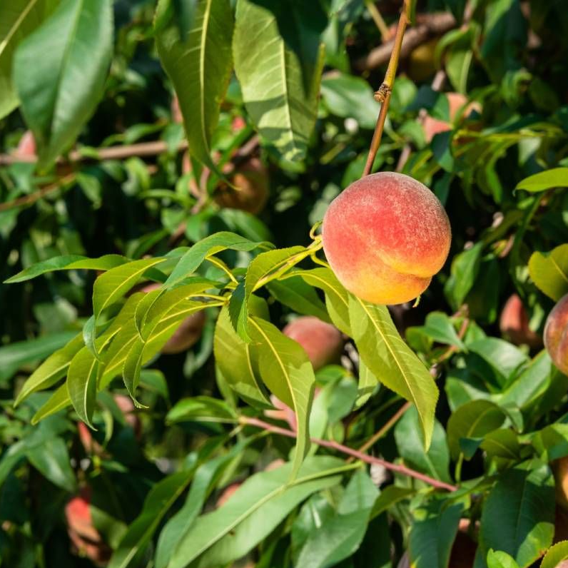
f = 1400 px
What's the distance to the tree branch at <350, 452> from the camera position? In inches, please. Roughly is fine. 35 inches
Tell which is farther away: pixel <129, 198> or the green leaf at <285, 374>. Pixel <129, 198>
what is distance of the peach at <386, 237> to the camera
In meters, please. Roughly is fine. 0.66 meters
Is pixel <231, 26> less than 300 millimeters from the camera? No
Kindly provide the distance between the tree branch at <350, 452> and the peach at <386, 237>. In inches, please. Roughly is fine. 11 inches
